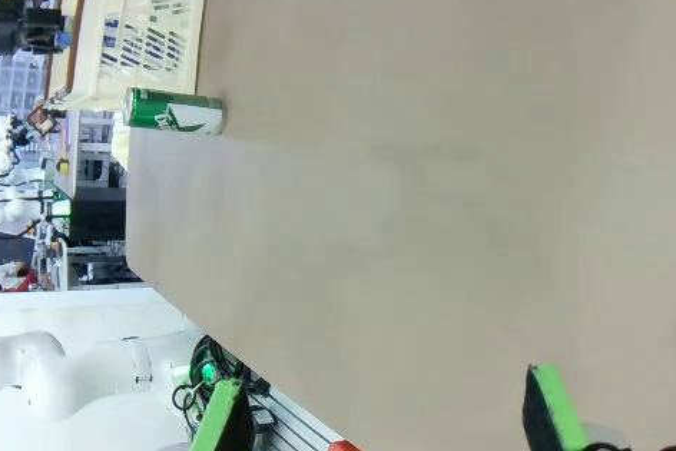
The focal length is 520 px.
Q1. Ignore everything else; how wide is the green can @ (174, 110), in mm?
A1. 46 millimeters

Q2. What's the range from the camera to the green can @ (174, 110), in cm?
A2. 60.2 centimeters

